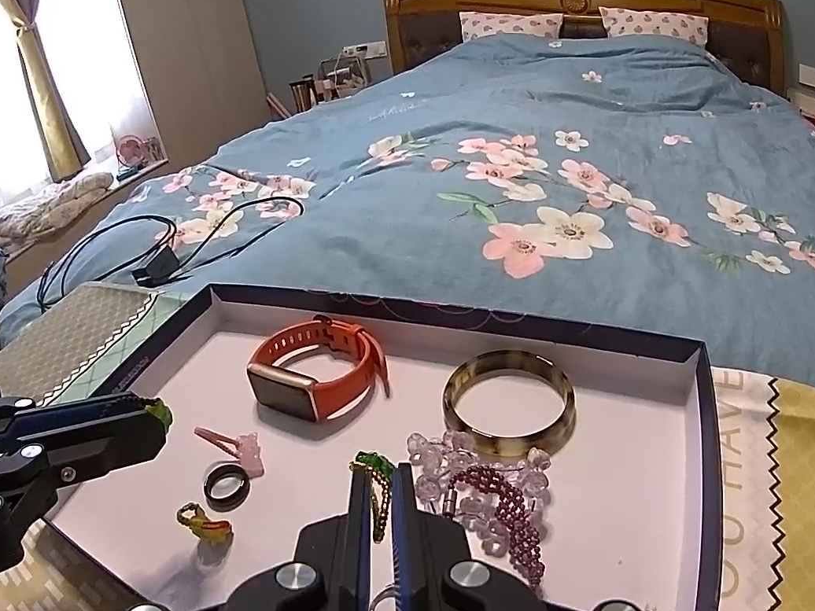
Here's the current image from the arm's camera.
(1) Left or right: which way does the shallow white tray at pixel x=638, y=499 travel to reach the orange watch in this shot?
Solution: left
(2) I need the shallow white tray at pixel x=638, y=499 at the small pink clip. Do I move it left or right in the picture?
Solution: left
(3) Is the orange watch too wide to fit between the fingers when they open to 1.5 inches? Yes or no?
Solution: yes
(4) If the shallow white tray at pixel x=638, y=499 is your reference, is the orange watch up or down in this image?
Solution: up
